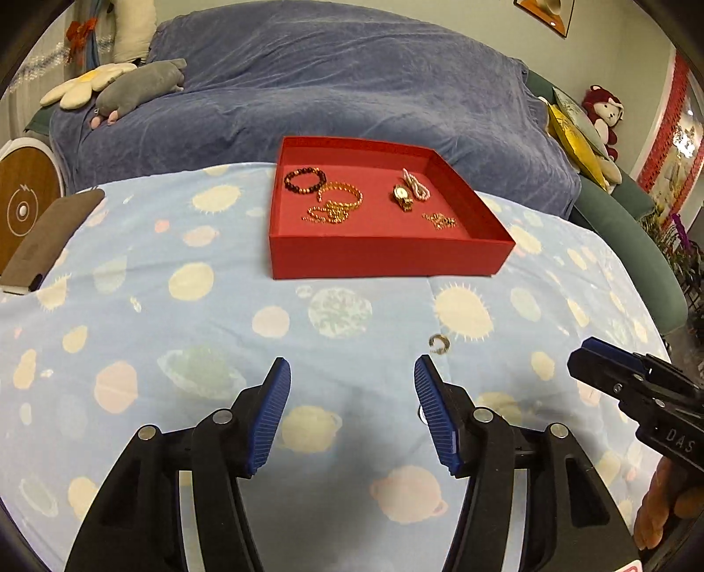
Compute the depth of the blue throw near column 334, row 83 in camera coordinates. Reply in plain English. 827 mm.
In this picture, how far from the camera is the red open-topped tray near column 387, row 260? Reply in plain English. It's roughly 234 mm from the lens.
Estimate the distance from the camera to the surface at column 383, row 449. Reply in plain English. I'd say 158 mm.
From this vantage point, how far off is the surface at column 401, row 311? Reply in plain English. It's roughly 232 mm from the lens.
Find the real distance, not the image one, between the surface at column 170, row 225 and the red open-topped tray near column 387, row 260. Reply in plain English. Around 243 mm.
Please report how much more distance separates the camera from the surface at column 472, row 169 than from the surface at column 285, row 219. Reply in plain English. Just about 500 mm.
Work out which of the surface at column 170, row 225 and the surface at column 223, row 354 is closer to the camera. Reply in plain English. I'd say the surface at column 223, row 354.
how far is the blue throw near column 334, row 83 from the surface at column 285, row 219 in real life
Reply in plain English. About 922 mm.
